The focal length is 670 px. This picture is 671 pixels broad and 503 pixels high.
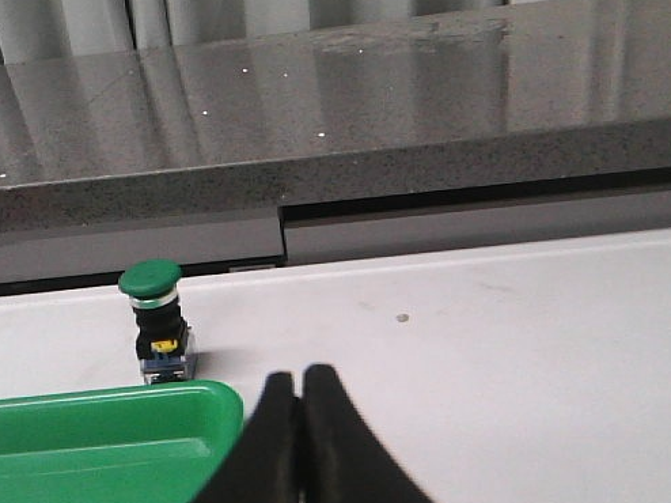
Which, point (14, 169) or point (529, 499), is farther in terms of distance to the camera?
point (14, 169)

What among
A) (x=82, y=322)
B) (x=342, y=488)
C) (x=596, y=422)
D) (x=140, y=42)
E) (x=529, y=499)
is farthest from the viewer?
(x=140, y=42)

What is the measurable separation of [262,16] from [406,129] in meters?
0.596

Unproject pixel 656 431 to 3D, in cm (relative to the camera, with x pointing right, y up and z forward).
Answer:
(16.8, -9.4, 36.8)

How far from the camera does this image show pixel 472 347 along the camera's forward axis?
1.454 feet

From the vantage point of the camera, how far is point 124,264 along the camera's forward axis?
55.9 centimetres

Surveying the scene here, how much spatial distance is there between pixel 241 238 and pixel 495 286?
0.671ft

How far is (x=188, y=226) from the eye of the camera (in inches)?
21.31

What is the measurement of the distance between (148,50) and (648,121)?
75.4 cm

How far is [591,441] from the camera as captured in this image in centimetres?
36.4

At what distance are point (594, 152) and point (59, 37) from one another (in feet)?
2.871

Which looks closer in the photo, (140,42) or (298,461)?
(298,461)

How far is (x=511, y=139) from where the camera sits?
51.3 cm

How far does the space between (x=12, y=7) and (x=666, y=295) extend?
0.985 metres

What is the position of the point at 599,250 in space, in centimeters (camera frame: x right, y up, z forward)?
(20.7, 0.1, 54.3)

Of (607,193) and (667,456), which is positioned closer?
(667,456)

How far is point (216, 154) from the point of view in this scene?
538 mm

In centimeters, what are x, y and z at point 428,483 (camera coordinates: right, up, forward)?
(4.6, -11.7, 34.5)

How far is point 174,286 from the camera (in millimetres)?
409

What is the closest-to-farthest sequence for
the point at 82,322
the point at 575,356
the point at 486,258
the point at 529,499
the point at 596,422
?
the point at 529,499, the point at 596,422, the point at 575,356, the point at 82,322, the point at 486,258

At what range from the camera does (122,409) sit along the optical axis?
38.0 centimetres

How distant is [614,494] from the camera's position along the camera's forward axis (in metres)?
0.333

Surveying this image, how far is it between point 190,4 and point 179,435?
801 mm
